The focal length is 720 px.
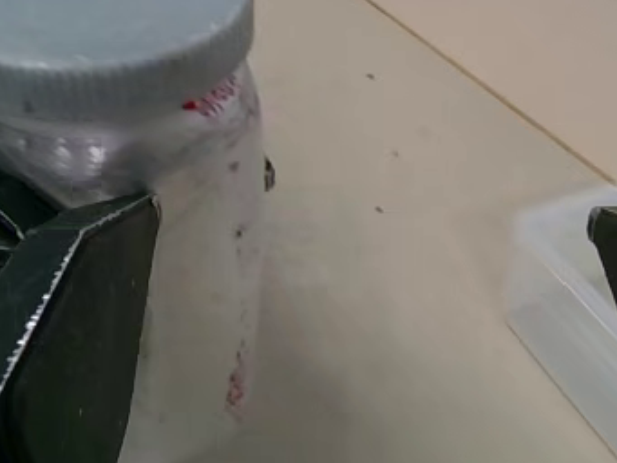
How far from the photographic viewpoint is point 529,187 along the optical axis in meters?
0.332

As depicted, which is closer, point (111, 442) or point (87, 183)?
point (111, 442)

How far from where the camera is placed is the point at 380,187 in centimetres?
31.1

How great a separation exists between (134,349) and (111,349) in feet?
0.037

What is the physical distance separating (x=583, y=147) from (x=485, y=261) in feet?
0.388

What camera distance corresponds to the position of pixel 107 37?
0.338 ft

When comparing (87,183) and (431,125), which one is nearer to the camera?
(87,183)

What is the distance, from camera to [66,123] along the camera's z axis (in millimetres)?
104

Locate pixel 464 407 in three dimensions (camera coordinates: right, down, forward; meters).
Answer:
(0.051, 0.057, 0.238)

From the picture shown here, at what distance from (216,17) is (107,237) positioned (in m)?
0.044

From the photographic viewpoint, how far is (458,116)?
0.364m

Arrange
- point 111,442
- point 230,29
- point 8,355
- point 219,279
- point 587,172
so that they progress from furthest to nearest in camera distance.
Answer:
1. point 587,172
2. point 219,279
3. point 230,29
4. point 111,442
5. point 8,355

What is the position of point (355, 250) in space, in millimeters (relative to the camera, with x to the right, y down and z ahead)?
(18, 7, 280)

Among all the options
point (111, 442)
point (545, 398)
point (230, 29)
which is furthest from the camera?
point (545, 398)

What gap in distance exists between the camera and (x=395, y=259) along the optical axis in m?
0.281

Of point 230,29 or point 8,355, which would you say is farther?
point 230,29

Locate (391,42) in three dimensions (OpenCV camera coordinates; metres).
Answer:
(0.049, -0.111, 0.410)

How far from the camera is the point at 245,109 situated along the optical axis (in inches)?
4.85

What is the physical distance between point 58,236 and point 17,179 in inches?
1.87

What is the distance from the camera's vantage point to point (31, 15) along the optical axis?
0.105 meters

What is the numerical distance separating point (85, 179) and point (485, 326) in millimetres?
186

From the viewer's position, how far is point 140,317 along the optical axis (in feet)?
0.326
